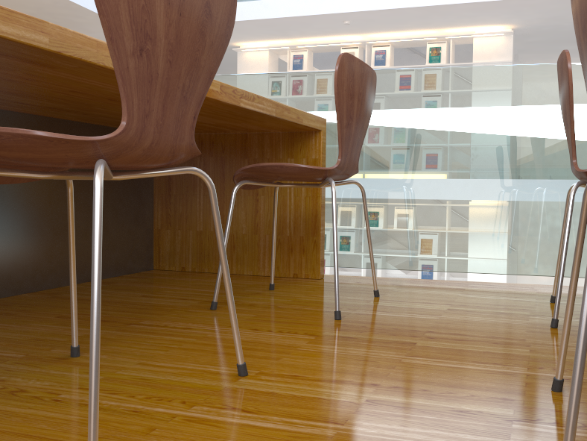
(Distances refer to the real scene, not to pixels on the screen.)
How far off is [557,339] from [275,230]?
0.97 meters

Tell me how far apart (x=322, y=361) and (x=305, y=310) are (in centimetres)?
56

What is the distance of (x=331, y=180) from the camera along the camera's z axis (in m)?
1.76

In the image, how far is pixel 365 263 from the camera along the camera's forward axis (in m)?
2.56

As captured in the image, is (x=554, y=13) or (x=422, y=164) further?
(x=554, y=13)

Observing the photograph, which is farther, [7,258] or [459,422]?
[7,258]

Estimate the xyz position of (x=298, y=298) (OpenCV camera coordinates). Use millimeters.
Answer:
(16, 240, 2045)

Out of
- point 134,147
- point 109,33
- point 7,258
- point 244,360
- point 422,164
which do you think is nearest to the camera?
point 109,33

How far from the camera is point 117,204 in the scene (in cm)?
251

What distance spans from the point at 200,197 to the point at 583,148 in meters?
1.45

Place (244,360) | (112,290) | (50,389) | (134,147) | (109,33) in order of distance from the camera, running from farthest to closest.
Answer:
(112,290)
(244,360)
(50,389)
(134,147)
(109,33)

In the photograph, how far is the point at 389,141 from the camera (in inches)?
99.1

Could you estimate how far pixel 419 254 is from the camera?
250cm

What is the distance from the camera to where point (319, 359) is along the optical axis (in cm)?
129

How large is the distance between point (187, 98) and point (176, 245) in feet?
5.67

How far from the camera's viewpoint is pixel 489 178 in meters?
2.42

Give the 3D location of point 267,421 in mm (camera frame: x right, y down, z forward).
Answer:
(-36, 286, 939)

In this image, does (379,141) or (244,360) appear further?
(379,141)

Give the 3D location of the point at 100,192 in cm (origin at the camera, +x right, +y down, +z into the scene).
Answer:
(-24, -3, 84)

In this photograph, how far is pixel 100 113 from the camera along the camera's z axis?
2.04 metres

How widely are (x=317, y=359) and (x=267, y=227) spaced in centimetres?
129

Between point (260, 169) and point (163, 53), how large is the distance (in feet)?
2.84

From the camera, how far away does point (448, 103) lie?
245cm
